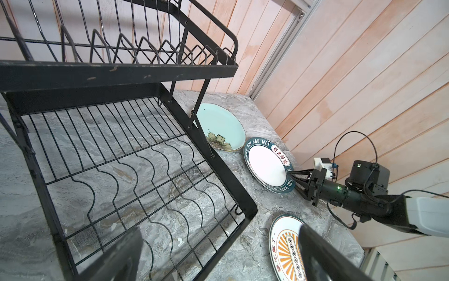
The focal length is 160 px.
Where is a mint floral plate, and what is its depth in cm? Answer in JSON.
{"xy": [222, 127], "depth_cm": 55.5}
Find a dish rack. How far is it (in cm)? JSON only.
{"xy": [127, 168], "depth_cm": 33.3}
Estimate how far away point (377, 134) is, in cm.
49.5
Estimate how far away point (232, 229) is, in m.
0.353
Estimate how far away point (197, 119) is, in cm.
37.4
